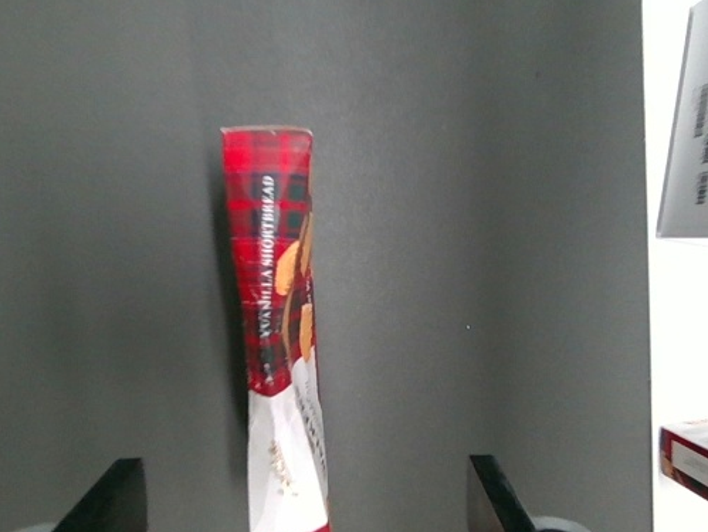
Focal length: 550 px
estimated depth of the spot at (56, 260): 13.3 inches.
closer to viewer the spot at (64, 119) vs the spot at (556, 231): The spot at (64, 119).
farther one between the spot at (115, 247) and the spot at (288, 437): The spot at (115, 247).
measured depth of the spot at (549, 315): 15.3 inches.
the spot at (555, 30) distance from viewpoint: 15.0 inches.
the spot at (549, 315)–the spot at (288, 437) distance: 8.7 inches.
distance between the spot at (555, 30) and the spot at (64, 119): 12.8 inches.
